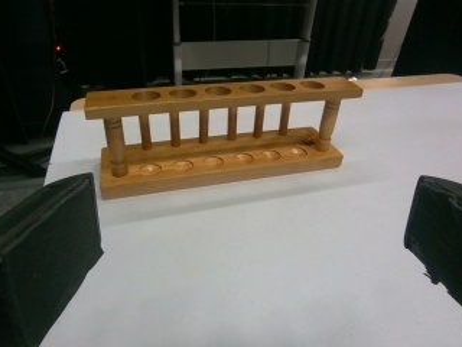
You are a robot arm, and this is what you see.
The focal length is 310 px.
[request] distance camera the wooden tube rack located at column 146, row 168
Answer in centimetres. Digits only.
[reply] 29.4
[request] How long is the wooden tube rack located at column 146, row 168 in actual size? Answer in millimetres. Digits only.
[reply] 214
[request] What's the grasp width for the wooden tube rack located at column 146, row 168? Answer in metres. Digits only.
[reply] 0.090
